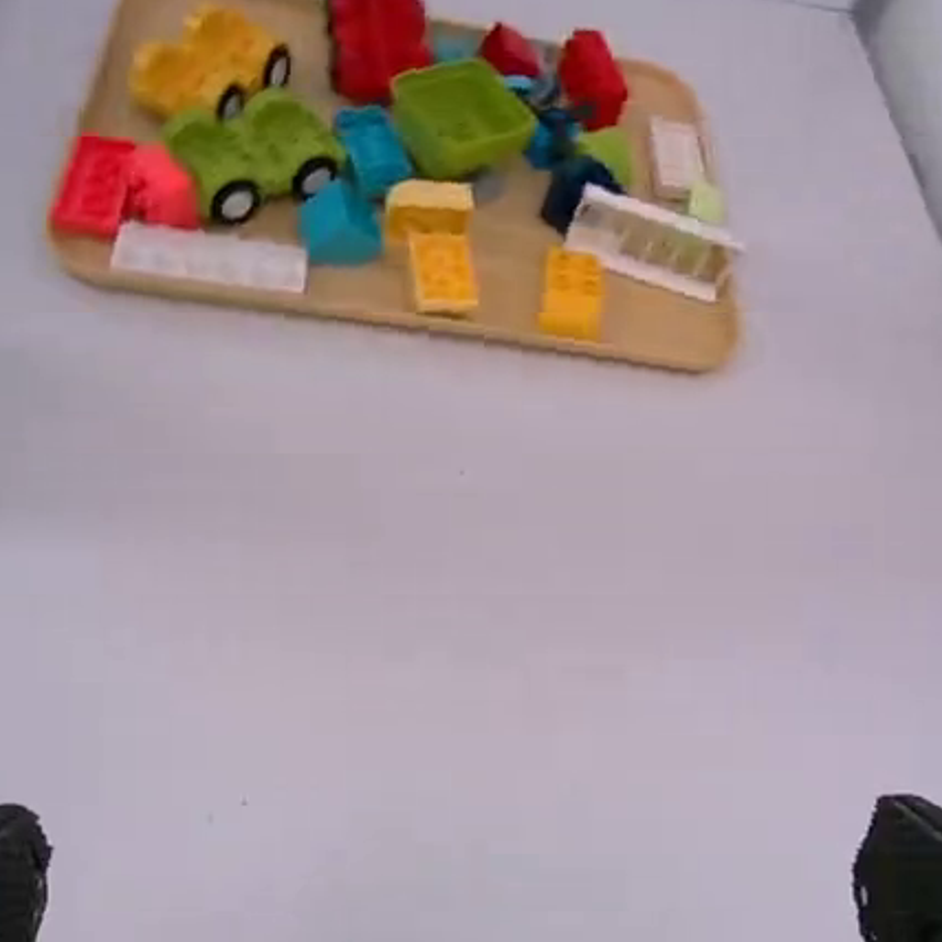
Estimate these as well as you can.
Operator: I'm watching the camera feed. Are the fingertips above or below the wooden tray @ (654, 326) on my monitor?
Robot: below
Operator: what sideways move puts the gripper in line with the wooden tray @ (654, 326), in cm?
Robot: right: 11.2
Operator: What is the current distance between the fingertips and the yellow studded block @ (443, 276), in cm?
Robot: 39.5
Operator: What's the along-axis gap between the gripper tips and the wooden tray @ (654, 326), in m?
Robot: 0.427
